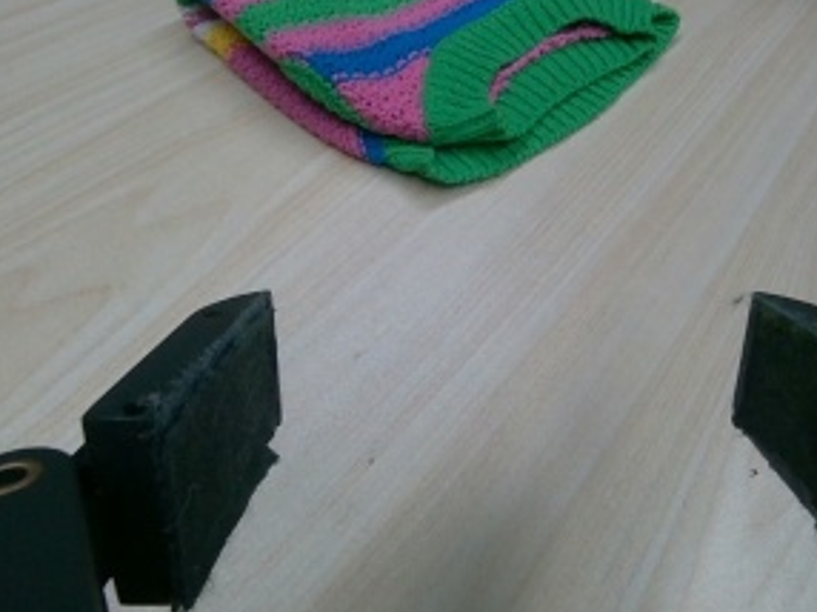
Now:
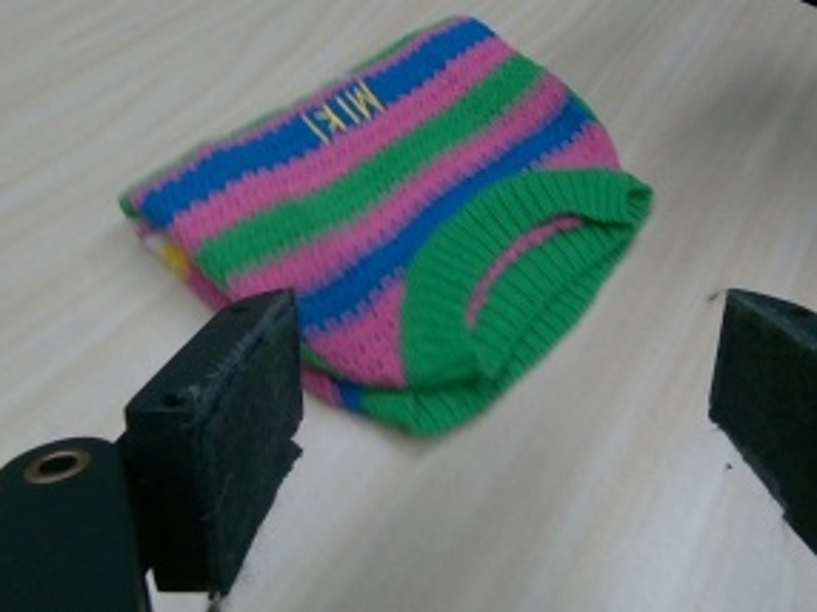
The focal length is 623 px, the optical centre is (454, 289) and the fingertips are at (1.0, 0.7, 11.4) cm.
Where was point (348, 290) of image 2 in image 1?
[376, 58]
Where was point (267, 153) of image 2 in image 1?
out of view
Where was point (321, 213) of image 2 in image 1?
[355, 4]
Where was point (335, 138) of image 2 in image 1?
out of view
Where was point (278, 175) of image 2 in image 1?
out of view
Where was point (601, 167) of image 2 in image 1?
out of view
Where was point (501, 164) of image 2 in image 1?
out of view
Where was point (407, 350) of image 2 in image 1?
[429, 105]
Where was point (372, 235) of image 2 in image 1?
[402, 24]
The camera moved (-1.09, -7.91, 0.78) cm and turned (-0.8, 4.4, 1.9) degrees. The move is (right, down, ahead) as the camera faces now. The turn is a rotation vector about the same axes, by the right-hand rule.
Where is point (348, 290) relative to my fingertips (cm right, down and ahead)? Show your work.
Match in image 1: (376, 58)
Lens distortion: small
Corrected for the turn = (376, 58) rotated by (0.8, -4.4, -1.9) degrees = (318, 48)
Parallax in y = 48 - 290 = -242 px
Pixels from centre = 48 - 289 = -241 px
Depth = (focal length · move down - pixels from centre · move ahead) / parallax = (623 · (-7.91) - (-241) · 0.78) / (-242) = (-4927.93 - (-187.98)) / (-242) = -4739.95 / (-242) = 19.6 cm
Right of the camera = (x - centre x) · depth / focal length = (348 - 454) · 19.6 / 623 = -3.3 cm
Down from the camera = (y - centre y) · depth / focal length = (290 - 289) · 19.6 / 623 = 0.0 cm
From the fingertips = (right, down, depth) - fingertips = (-3.3, 0.0, 19.6) - (1.0, 0.7, 11.4) = (-4.3, -0.7, 8.2) cm
Is that point where the fingertips would close? no
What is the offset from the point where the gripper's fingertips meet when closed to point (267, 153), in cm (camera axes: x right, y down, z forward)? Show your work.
Match in image 1: out of view, so can't triangulate
Depth by eye ≈ 21.5 cm
Right of the camera = (x - centre x) · depth / focal length = (267 - 454) · 21.5 / 623 = -6.5 cm
Down from the camera = (y - centre y) · depth / focal length = (153 - 289) · 21.5 / 623 = -4.7 cm
From the fingertips = (right, down, depth) - fingertips = (-6.5, -4.7, 21.5) - (1.0, 0.7, 11.4) = (-7.5, -5.4, 10.1) cm
Is that point where the fingertips would close? no
